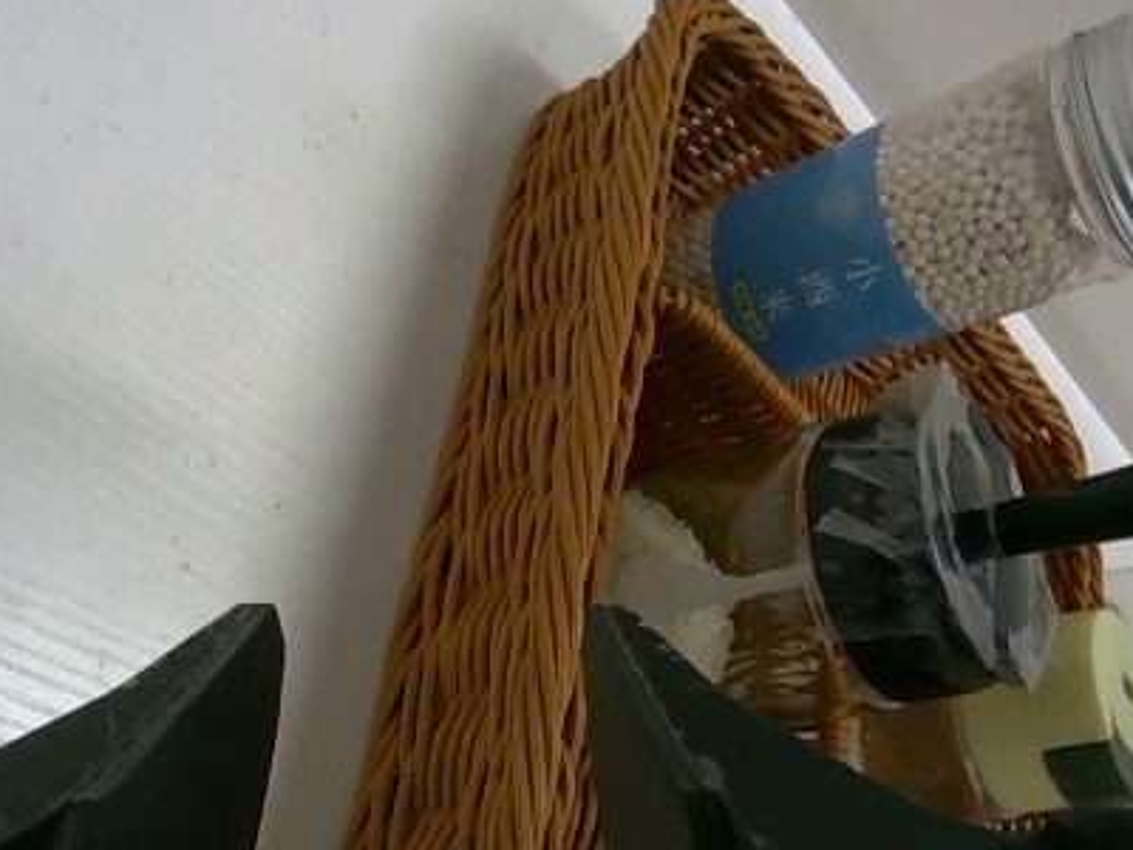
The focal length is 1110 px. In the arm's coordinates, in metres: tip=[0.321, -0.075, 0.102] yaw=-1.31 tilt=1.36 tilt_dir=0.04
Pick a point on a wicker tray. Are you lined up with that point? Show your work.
Wicker tray: pixel (607, 375)
Going straight down, the gripper lands at: (108, 721)
Offset right in the image ~ 0.071 m
Offset up in the image ~ 0.074 m
Image right, in the arm's axes = (cos(yaw), sin(yaw)) = (cos(-1.31), sin(-1.31)) = (0.258, -0.966)
Image up, in the arm's axes = (-sin(yaw), cos(yaw)) = (0.966, 0.258)
Move = offset right * image right + offset up * image up = 0.071 * (0.258, -0.966) + 0.074 * (0.966, 0.258) = (0.090, -0.049) m
Target = tip + move = (0.321, -0.075) + (0.090, -0.049) = (0.411, -0.124) m
Length of the move = sqrt(0.090**2 + (-0.049)**2) = 0.102 m
Lined up (within 0.02 m)? 0.102 >= 0.02, so no
